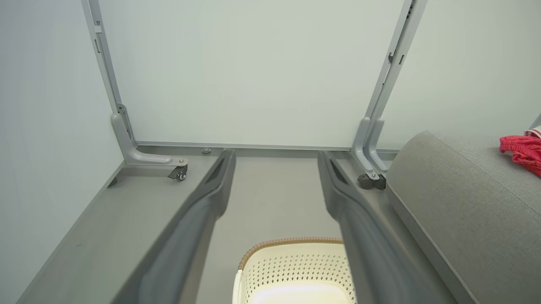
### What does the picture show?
Two gripper fingers reach over a grey floor toward a cream perforated basket, with white panels behind and a grey padded block to the right.

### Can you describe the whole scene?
The floor is grey and enclosed by pale panels on grey metal frames with casters. A cream basket with a brown rim sits at the bottom of the view, between two dark gripper fingers. On the right is a grey upholstered piece with something red on top.

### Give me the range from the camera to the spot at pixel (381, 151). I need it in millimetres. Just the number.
983

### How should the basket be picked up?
Grip it gently by the rim.

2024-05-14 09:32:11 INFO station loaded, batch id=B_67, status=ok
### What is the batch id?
B_67

